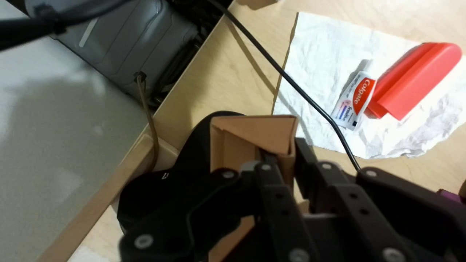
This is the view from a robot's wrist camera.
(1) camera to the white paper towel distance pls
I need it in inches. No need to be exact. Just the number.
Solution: 14
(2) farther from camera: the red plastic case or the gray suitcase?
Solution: gray suitcase
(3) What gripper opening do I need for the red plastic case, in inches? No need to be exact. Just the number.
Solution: 2
